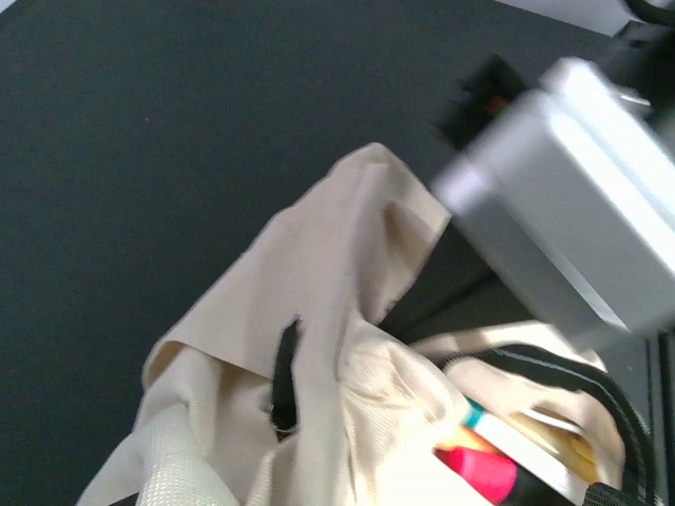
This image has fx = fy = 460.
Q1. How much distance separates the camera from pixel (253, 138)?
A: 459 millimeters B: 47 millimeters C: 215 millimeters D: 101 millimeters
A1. A

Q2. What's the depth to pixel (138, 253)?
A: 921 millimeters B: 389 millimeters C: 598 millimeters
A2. B

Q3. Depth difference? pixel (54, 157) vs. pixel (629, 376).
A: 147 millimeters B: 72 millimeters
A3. B

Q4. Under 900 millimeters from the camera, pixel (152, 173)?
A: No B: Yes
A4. B

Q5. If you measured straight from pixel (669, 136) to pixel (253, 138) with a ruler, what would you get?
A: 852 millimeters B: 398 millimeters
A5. B

